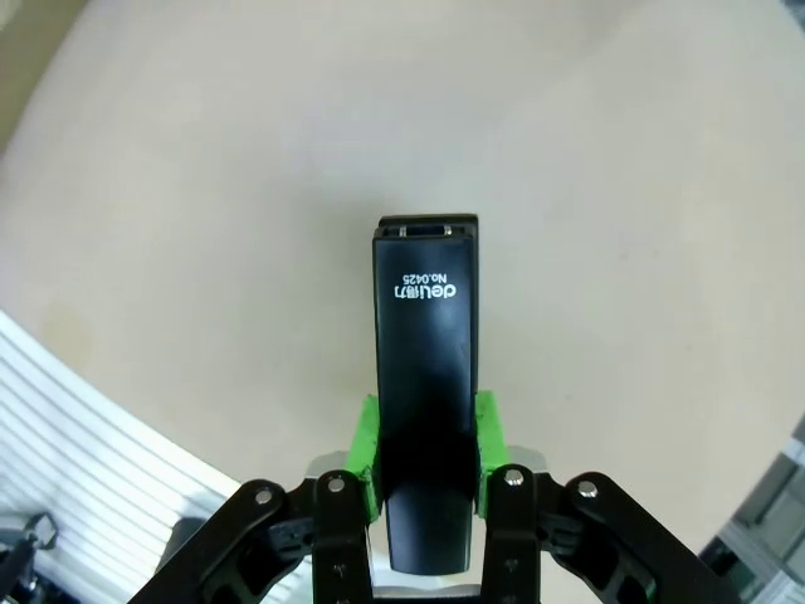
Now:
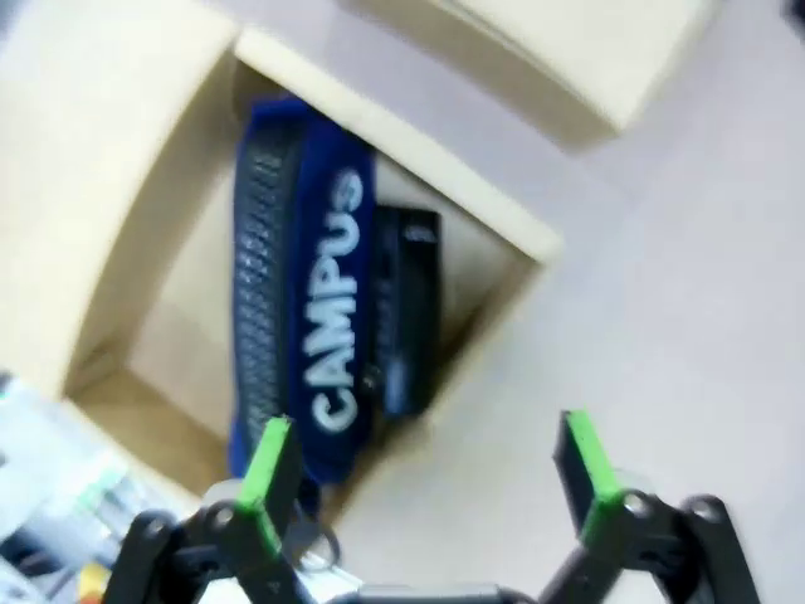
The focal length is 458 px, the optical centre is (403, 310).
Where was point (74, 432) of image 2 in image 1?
out of view
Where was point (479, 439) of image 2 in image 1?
[99, 110]
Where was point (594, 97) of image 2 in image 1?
out of view
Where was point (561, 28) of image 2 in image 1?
out of view
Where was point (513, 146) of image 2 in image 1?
out of view
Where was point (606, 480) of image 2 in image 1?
on the gripper
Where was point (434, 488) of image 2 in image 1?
[62, 177]
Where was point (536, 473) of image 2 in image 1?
[155, 146]
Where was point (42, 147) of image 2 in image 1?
out of view
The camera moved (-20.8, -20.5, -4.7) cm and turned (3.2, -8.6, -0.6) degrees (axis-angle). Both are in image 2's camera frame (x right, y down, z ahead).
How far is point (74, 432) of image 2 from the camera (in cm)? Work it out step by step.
Same point in image 1: out of view, so can't triangulate
Depth ≈ 40.7 cm
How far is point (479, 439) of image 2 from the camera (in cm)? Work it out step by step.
Same point in image 1: (99, 110)
Lens distortion: too large to triangulate
Depth ≈ 30.5 cm
